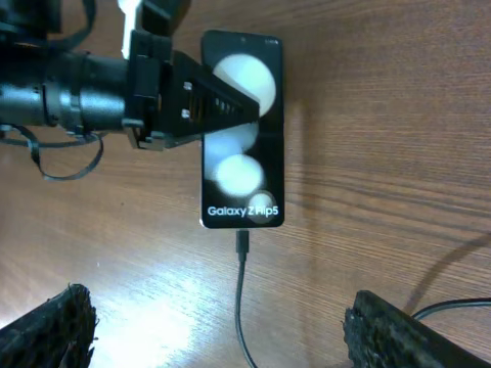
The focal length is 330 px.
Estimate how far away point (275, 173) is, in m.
0.274
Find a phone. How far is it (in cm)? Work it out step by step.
Pixel: (241, 195)
Edge pixels: (242, 33), (242, 227)
Apparent span = 227 - 33 = 194 px
True span ≈ 16.1 cm
Depth = focal length × true span / apparent span = 330 × 16.1 / 194 = 27.4 cm
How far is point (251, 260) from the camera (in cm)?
32.0
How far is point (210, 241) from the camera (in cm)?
35.2
